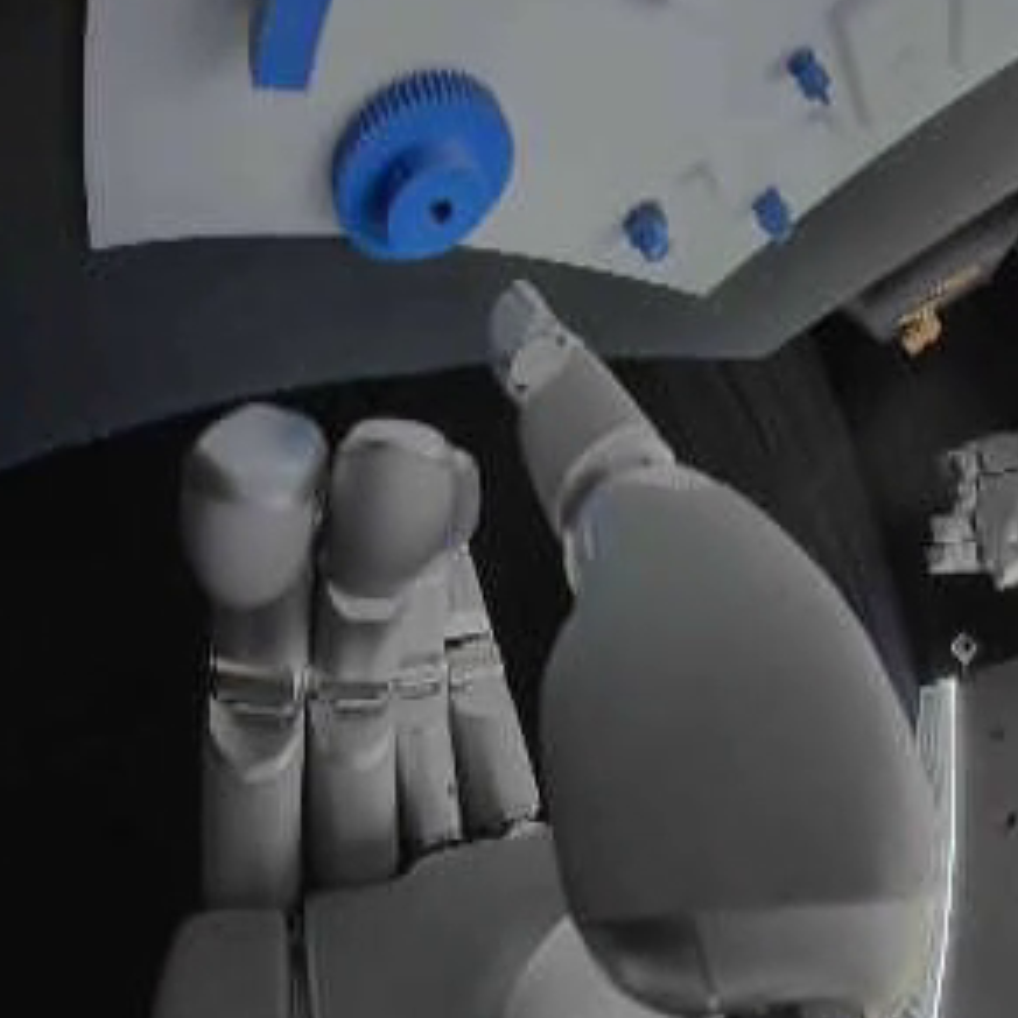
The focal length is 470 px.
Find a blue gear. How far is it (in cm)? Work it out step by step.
Pixel: (432, 155)
Edge pixels: (423, 71), (423, 257)
Apparent size = 257 - 71 = 186 px
Real size ~ 4.9 cm
Depth = focal length * real size / apparent size = 470 * 4.9 / 186 = 12.4 cm
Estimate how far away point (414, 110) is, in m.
0.10
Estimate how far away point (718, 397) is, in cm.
135.3
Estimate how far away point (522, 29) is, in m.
0.10
